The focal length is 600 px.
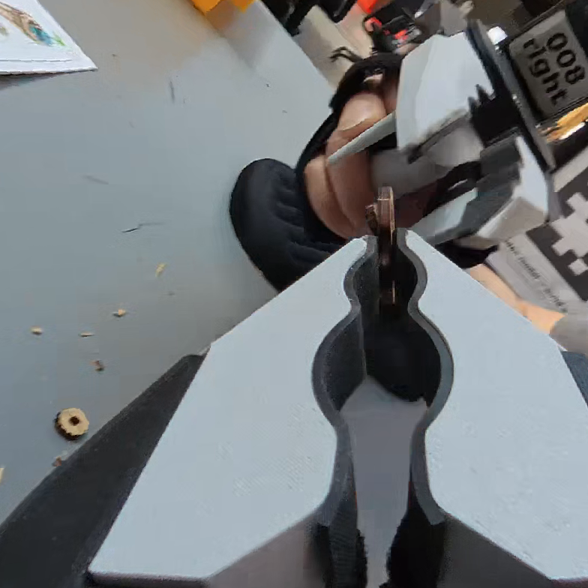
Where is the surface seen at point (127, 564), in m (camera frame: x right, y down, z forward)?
(-0.017, 0.029, 0.070)

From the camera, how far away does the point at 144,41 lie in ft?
1.32

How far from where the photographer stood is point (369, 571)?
0.27m

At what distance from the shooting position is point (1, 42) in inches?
11.00

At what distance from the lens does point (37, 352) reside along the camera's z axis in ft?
0.68

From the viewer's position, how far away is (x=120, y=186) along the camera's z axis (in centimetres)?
29.2

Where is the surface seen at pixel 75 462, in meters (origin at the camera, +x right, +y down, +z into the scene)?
(-0.027, 0.022, 0.084)

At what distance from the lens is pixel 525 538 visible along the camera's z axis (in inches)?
2.54

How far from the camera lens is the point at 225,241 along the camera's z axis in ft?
1.10

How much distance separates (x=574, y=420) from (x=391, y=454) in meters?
0.27

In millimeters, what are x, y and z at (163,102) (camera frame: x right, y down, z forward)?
(-71, -113, 375)

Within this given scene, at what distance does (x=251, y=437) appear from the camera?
8.3cm

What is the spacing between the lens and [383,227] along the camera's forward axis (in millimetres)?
140
